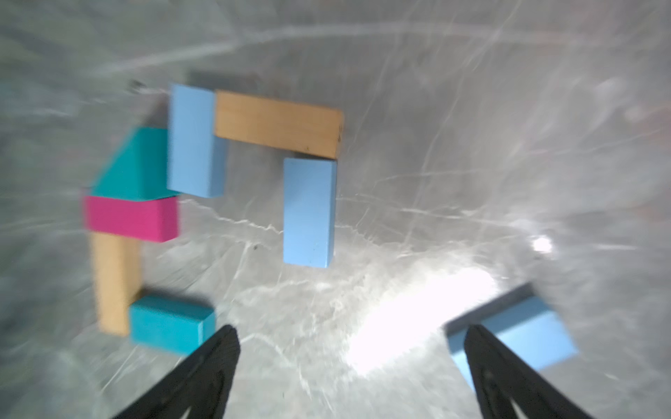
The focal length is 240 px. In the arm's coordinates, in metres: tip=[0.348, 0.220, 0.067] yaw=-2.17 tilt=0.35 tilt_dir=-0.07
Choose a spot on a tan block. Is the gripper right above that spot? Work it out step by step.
Tan block: at (297, 127)
Going straight down, the gripper lands at: (365, 274)
Gap right in the picture ≈ -0.039 m
Gap up in the picture ≈ 0.085 m
Picture right, in the arm's axes = (cos(yaw), sin(yaw)) = (cos(-2.17), sin(-2.17)) = (-0.564, -0.826)
Picture up, in the arm's axes = (-sin(yaw), cos(yaw)) = (0.826, -0.564)
Move = gap right × picture right + gap up × picture up = -0.039 × (-0.564, -0.826) + 0.085 × (0.826, -0.564) = (0.092, -0.016) m
Goal = tip + move = (0.348, 0.220) + (0.092, -0.016) = (0.440, 0.204) m
Length of the move = √(0.092² + (-0.016)²) = 0.093 m
Lined up (within 0.02 m)? 0.093 ≥ 0.02, so no
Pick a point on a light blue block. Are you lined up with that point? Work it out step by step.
Light blue block: at (196, 152)
Going straight down, the gripper lands at: (365, 274)
Gap right in the picture ≈ -0.103 m
Gap up in the picture ≈ 0.073 m
Picture right, in the arm's axes = (cos(yaw), sin(yaw)) = (cos(-2.17), sin(-2.17)) = (-0.564, -0.826)
Picture up, in the arm's axes = (-sin(yaw), cos(yaw)) = (0.826, -0.564)
Move = gap right × picture right + gap up × picture up = -0.103 × (-0.564, -0.826) + 0.073 × (0.826, -0.564) = (0.118, 0.044) m
Goal = tip + move = (0.348, 0.220) + (0.118, 0.044) = (0.466, 0.264) m
Length of the move = √(0.118² + 0.044²) = 0.126 m
Lined up (within 0.02 m)? 0.126 ≥ 0.02, so no
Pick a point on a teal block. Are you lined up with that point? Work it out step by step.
Teal block: at (134, 179)
Going straight down, the gripper lands at: (365, 274)
Gap right in the picture ≈ -0.135 m
Gap up in the picture ≈ 0.057 m
Picture right, in the arm's axes = (cos(yaw), sin(yaw)) = (cos(-2.17), sin(-2.17)) = (-0.564, -0.826)
Picture up, in the arm's axes = (-sin(yaw), cos(yaw)) = (0.826, -0.564)
Move = gap right × picture right + gap up × picture up = -0.135 × (-0.564, -0.826) + 0.057 × (0.826, -0.564) = (0.123, 0.079) m
Goal = tip + move = (0.348, 0.220) + (0.123, 0.079) = (0.471, 0.299) m
Length of the move = √(0.123² + 0.079²) = 0.146 m
Lined up (within 0.02 m)? 0.146 ≥ 0.02, so no
